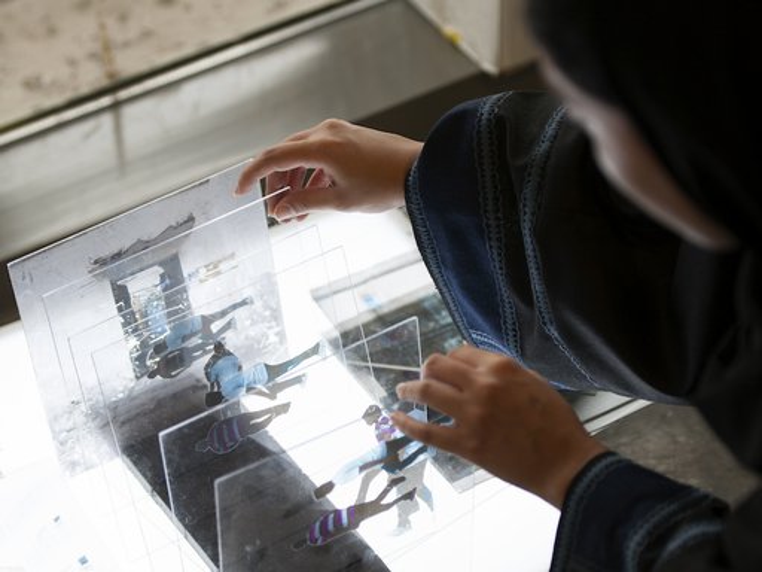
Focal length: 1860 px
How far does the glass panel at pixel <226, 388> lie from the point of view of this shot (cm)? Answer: I'd estimate 136.5 cm.
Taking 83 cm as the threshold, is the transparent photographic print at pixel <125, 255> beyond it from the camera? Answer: yes
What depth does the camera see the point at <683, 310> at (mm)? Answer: Roughly 1165 mm.
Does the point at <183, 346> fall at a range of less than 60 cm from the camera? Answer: no
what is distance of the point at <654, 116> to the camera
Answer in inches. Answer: I'd estimate 37.4 in.
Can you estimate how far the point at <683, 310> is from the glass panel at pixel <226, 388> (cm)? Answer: 36.8 cm or so.
